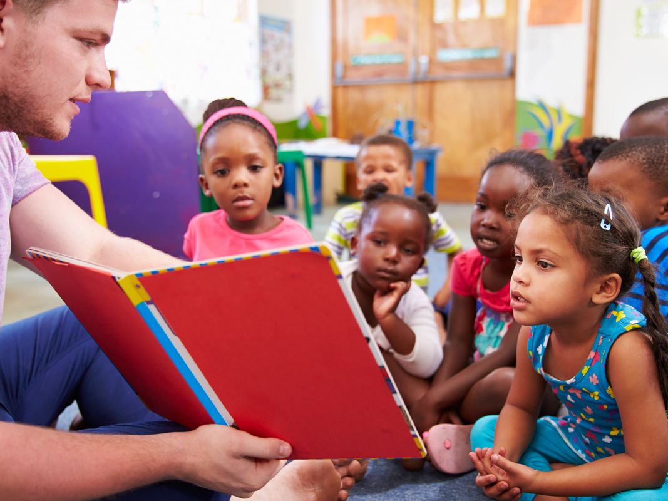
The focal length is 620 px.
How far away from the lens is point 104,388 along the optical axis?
3.41ft

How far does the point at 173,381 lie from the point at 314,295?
0.77 ft

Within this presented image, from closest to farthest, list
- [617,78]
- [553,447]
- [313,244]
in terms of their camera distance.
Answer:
[313,244]
[553,447]
[617,78]

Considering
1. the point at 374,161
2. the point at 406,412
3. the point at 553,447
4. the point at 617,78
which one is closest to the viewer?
the point at 406,412

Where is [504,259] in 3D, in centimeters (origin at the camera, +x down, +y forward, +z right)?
(2, 143, 40)

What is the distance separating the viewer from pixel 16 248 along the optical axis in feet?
3.25

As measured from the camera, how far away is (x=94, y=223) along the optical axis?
1.05m

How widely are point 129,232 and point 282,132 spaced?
11.2 ft

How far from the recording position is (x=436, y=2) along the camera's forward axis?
5.44 m

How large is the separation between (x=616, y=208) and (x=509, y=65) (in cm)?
470

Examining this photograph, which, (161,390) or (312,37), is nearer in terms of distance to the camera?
(161,390)

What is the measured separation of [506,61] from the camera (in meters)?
5.29

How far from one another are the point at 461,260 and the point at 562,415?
438 millimetres

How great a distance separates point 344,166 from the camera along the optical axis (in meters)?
6.02

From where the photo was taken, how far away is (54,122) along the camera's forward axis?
75cm

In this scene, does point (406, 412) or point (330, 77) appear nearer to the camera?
point (406, 412)

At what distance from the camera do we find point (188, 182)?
2.61 m

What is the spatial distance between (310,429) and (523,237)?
45 cm

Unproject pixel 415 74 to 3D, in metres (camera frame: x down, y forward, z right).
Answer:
(-1.62, 5.65, 0.75)

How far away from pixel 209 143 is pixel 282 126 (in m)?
4.23

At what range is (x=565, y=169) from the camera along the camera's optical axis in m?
1.61

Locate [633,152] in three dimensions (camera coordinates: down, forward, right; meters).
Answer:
(-0.19, 1.20, 0.59)

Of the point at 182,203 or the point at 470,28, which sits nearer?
the point at 182,203
